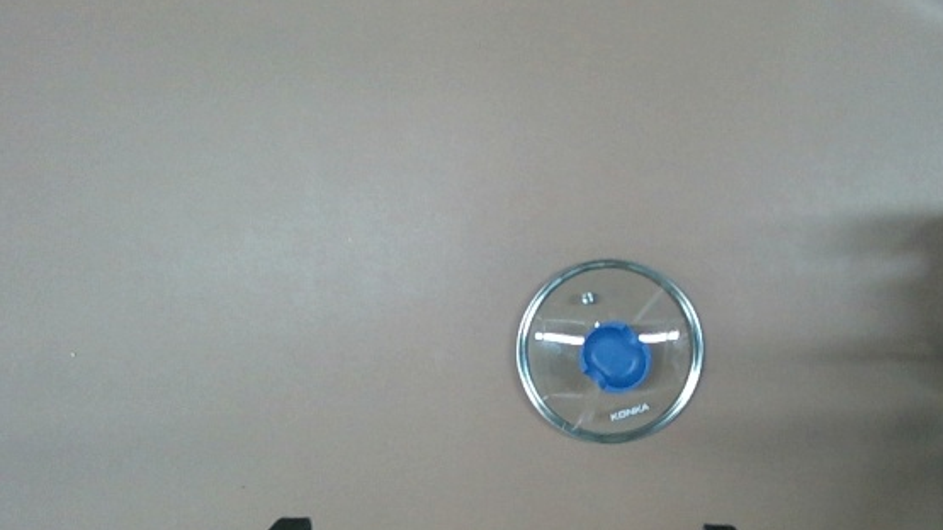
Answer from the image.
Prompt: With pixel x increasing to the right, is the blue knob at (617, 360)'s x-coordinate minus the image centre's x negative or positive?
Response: positive

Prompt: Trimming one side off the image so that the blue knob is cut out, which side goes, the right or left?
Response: right

